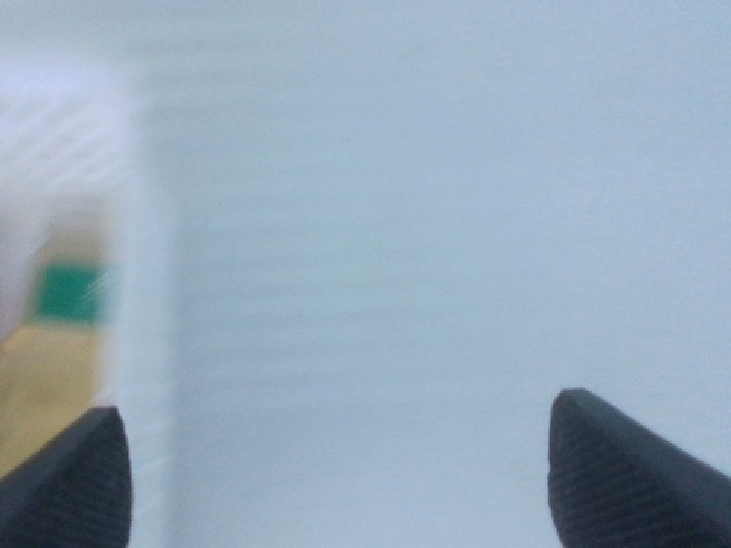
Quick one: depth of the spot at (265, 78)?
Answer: The depth is 40.0 cm.
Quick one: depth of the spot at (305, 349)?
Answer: The depth is 37.1 cm.
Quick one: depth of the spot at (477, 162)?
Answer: The depth is 39.3 cm.
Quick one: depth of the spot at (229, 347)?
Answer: The depth is 37.0 cm.
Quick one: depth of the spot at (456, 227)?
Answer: The depth is 38.6 cm.
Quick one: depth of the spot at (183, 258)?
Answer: The depth is 37.9 cm.
